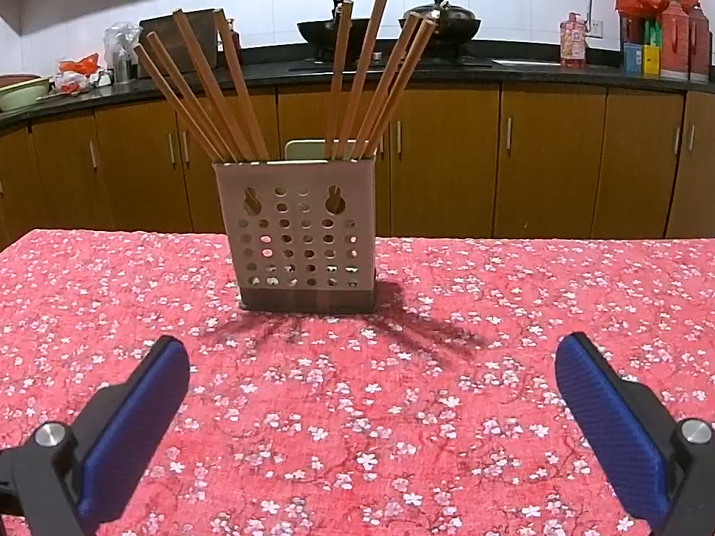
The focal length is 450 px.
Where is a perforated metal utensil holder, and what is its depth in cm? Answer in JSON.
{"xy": [300, 219], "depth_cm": 35.9}
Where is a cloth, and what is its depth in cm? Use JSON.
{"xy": [381, 497], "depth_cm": 21.6}
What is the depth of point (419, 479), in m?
0.227
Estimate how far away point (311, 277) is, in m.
0.382
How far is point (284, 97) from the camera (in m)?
1.423
